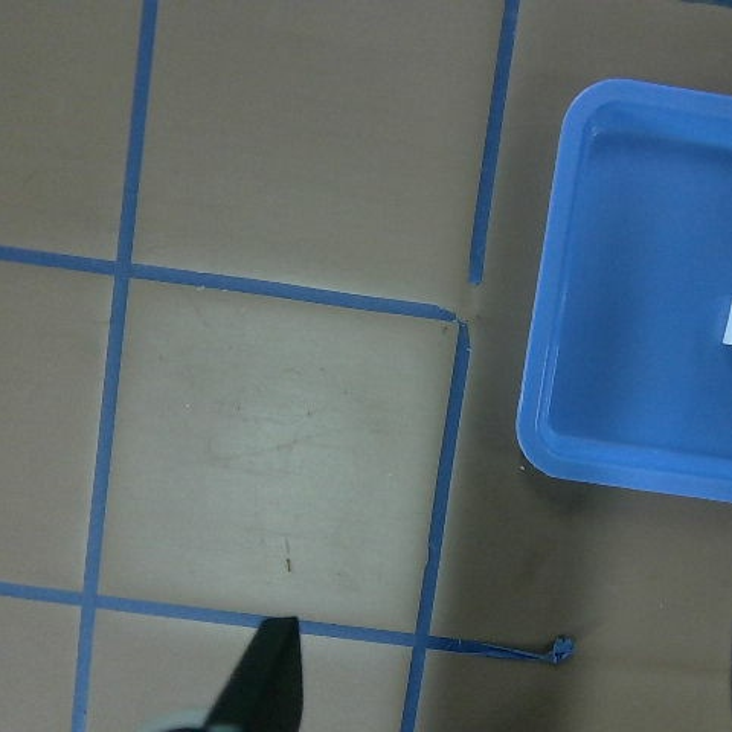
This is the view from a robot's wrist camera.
How far away along the pointing direction is the blue tray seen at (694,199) from the gripper fingertips?
approximately 13.8 in
Relative to where the hand is now, is the blue tray left or right?
right
How far up or down in the gripper frame must the TCP shift to be aligned with the blue tray?
up by 5.5 in
